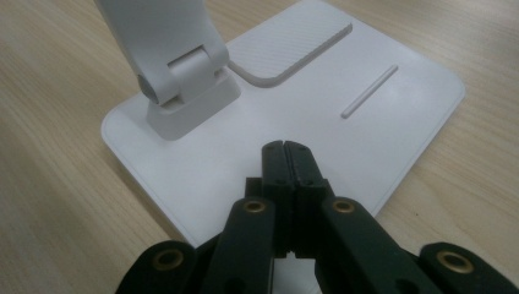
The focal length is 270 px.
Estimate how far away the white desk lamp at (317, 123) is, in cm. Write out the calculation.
Actual size ≈ 17.2 cm
Opposite edges: (103, 123), (443, 123)
Apparent size = 443 − 103 = 340 px
Depth = focal length × actual size ÷ apparent size = 270 × 17.2 ÷ 340 = 13.7 cm
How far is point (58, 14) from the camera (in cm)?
20.7
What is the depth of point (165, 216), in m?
0.107
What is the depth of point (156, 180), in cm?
11.4
